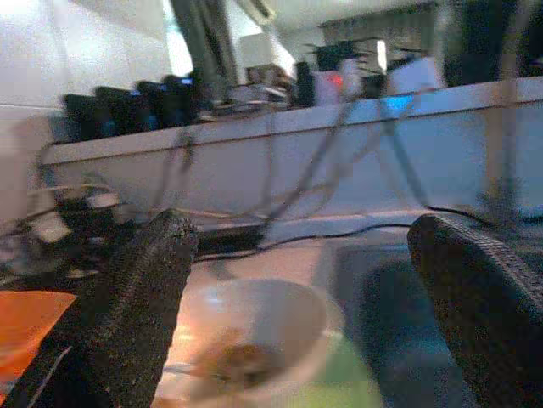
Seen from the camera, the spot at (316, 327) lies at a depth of 0.260 m.
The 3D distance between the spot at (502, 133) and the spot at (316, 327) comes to 0.429 m.
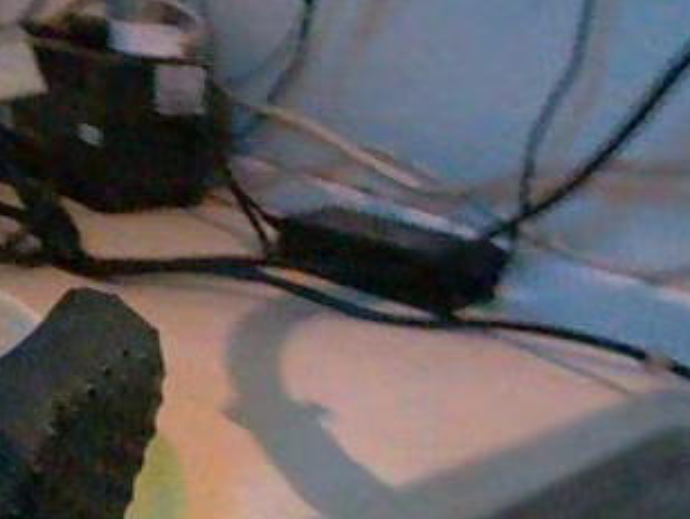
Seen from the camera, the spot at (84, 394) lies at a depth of 0.078 m.
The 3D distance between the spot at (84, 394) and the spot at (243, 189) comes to 0.572 m.
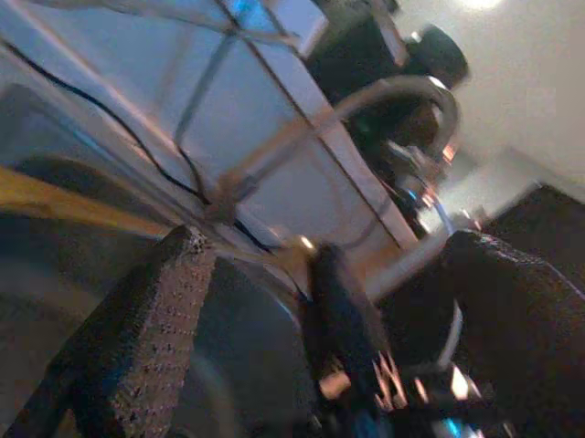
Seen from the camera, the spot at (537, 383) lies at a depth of 0.065 m.
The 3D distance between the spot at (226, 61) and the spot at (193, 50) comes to 0.039 m.
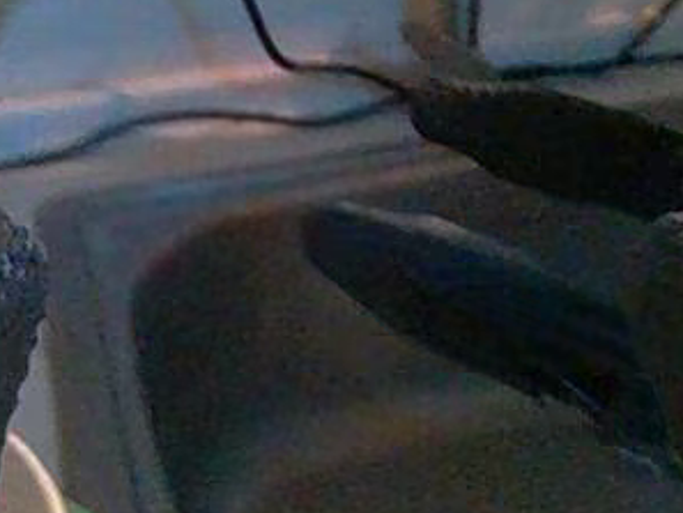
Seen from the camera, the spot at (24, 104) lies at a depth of 0.524 m.
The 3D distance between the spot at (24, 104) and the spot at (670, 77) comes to 0.412 m.
